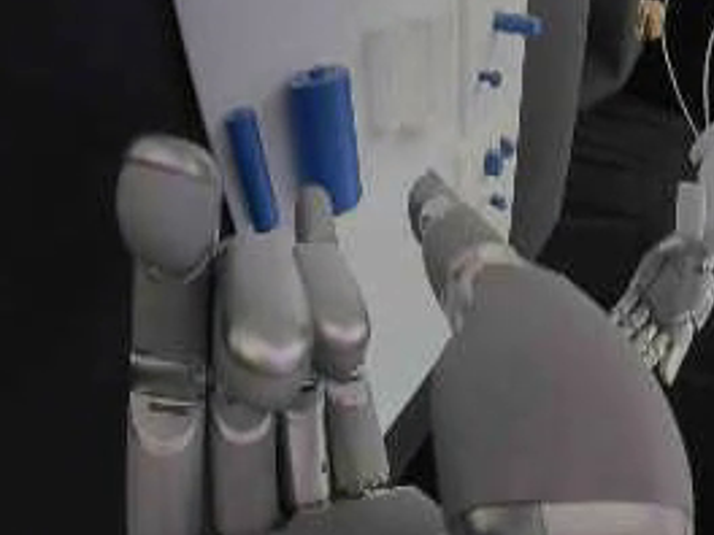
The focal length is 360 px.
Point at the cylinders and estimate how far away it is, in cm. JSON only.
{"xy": [323, 136], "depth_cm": 17.5}
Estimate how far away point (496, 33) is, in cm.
32.2
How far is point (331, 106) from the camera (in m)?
0.168
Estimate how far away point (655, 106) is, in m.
2.506
